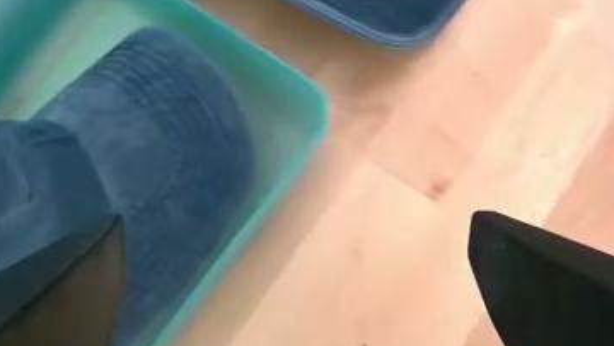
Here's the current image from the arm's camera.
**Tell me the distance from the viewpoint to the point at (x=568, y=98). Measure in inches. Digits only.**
12.0

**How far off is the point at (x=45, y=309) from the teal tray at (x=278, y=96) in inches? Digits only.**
8.2

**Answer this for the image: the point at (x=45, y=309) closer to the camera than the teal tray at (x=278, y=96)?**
yes

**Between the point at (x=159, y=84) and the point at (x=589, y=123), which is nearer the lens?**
point at (x=159, y=84)

